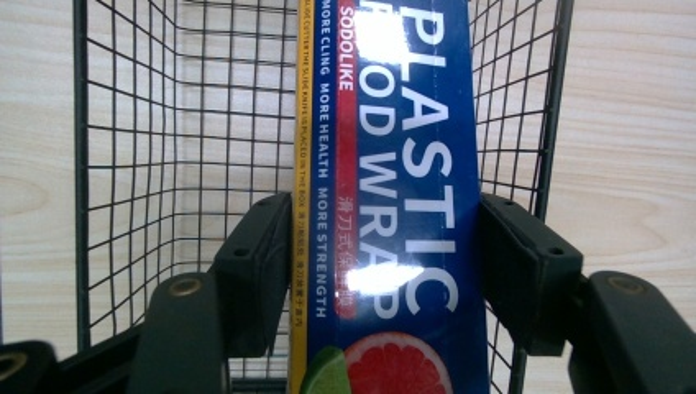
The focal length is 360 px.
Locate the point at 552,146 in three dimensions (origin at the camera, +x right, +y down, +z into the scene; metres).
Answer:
(0.067, -0.017, 0.117)

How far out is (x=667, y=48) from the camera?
0.663 ft

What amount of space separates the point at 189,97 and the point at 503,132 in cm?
16.6

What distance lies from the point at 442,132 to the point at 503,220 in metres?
0.026

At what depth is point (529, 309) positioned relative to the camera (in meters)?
0.071

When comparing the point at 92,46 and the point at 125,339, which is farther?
the point at 92,46

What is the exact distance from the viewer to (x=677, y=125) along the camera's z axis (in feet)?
0.686

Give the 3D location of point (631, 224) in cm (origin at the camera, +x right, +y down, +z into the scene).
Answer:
(17.1, 1.6, 21.4)

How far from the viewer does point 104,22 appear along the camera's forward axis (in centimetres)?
16.7

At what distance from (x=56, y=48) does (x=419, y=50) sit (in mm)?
176

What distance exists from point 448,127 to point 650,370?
0.201 feet

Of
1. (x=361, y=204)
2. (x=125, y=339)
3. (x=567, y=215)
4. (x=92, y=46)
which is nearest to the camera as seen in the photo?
(x=125, y=339)

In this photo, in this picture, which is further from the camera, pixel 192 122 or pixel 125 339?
pixel 192 122

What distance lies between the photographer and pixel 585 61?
198mm

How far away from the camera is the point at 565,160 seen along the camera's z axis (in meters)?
0.204

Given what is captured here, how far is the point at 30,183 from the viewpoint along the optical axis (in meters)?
0.173

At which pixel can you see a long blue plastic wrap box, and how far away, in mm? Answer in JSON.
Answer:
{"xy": [401, 164], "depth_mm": 86}

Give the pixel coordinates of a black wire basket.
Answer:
(163, 123)

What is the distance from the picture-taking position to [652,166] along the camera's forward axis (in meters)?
0.211
